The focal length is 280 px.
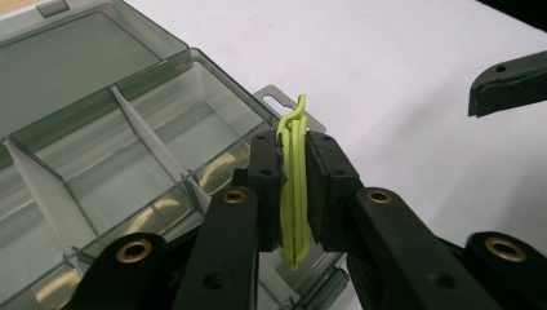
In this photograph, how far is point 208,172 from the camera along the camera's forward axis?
0.411ft

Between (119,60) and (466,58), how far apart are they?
0.913 ft

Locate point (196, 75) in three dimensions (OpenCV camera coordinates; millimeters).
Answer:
(-46, -48, 169)

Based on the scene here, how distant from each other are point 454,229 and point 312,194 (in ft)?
0.374

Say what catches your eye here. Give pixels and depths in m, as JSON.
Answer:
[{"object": "yellow-green clip", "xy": [293, 194], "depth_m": 0.095}]

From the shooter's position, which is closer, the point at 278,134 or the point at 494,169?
the point at 278,134

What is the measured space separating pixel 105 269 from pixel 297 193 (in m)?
0.058

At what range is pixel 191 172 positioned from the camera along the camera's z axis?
117mm

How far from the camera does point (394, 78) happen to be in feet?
0.706

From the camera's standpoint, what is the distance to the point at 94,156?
16.0 cm

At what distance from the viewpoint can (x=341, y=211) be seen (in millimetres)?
80

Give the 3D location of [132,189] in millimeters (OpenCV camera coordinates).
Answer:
(-78, 19, 155)

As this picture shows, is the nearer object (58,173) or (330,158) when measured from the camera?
(330,158)

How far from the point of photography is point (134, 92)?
150 millimetres

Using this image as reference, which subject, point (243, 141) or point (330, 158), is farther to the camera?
point (243, 141)

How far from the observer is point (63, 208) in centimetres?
12.5

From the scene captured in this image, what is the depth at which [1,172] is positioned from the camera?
0.151 metres

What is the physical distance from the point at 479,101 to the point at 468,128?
0.090 meters
